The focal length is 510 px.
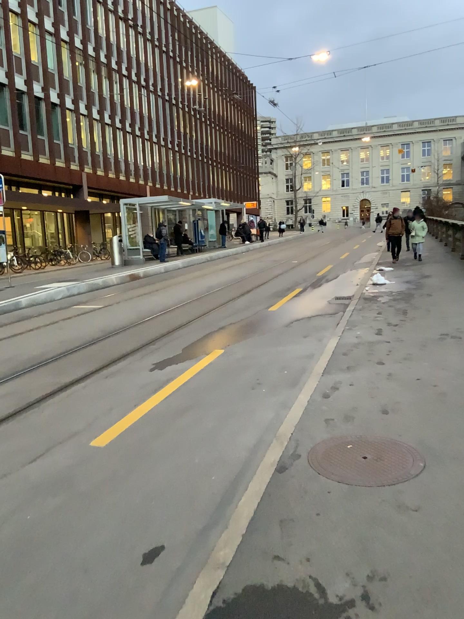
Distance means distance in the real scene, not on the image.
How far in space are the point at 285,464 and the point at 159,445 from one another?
1.13 m

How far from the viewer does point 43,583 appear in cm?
251

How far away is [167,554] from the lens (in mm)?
2672

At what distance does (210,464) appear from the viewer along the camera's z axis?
365cm

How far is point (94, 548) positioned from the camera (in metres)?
2.77

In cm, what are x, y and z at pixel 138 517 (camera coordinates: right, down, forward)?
(-55, 127, 304)

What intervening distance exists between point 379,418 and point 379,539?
156 cm

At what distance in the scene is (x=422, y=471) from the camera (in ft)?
10.3

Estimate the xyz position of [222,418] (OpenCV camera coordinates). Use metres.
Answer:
(-0.08, 1.01, 4.50)

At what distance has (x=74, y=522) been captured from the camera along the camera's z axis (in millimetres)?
3031

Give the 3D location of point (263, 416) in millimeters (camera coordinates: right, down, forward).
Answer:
(280, 978, 4449)

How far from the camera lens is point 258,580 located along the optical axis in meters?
2.31

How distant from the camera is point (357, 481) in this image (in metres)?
3.09

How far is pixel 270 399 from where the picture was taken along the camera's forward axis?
4.84 metres

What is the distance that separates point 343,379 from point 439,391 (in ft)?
2.98

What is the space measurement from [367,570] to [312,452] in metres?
1.24
